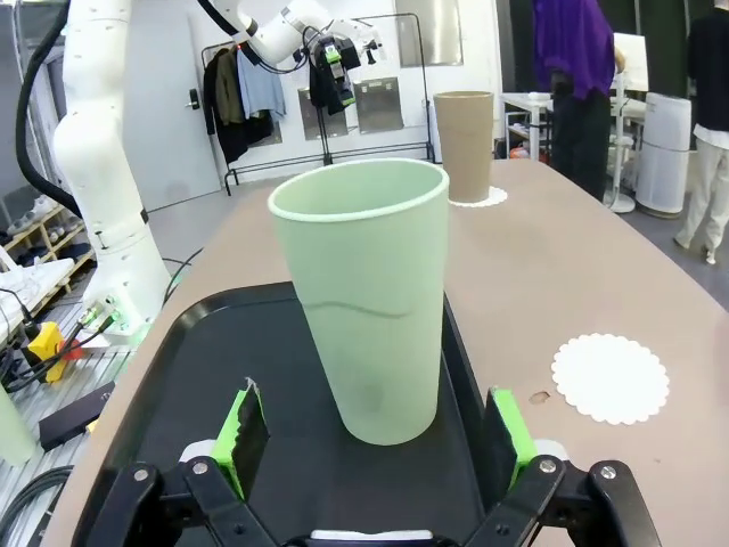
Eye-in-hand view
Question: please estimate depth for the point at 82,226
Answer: Estimated at 2.84 m.

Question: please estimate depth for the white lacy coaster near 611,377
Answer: Estimated at 0.26 m.

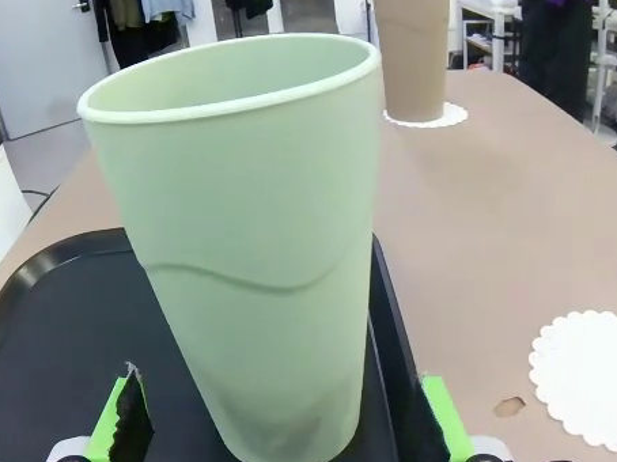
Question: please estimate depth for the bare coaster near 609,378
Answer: Estimated at 0.21 m.

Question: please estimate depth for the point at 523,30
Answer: Estimated at 1.93 m.

